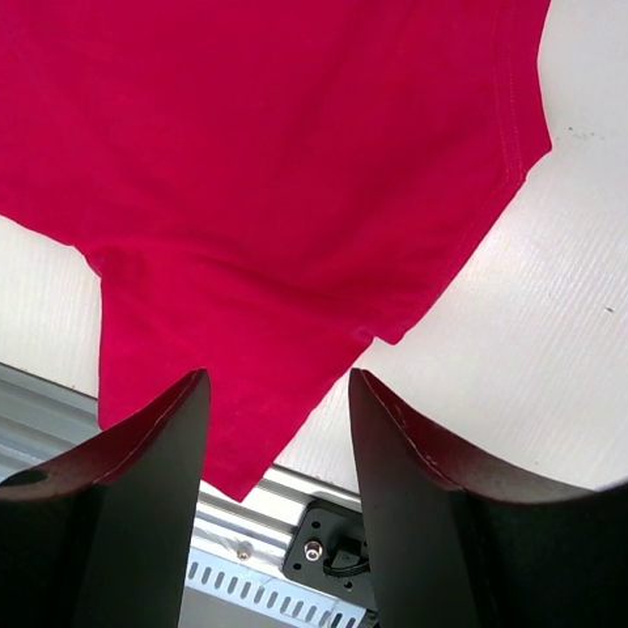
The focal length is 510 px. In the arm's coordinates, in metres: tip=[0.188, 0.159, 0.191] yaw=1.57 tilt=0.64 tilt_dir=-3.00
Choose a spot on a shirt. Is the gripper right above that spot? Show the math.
Shirt: at (255, 157)
Spot straight below the gripper: (310, 279)
Error right in the image ≈ -0.034 m
Error up in the image ≈ 0.074 m
Image right, in the arm's axes = (cos(yaw), sin(yaw)) = (cos(1.57), sin(1.57)) = (0.001, 1.000)
Image up, in the arm's axes = (-sin(yaw), cos(yaw)) = (-1.000, 0.001)
Move = error right × image right + error up × image up = -0.034 × (0.001, 1.000) + 0.074 × (-1.000, 0.001) = (-0.074, -0.034) m
Target = tip + move = (0.188, 0.159) + (-0.074, -0.034) = (0.114, 0.125) m
Length of the move = √((-0.074)² + (-0.034)²) = 0.081 m
Lined up (within 0.02 m)? 0.081 ≥ 0.02, so no
